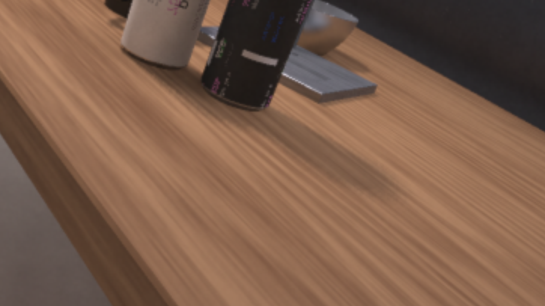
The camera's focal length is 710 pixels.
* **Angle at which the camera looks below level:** 19°
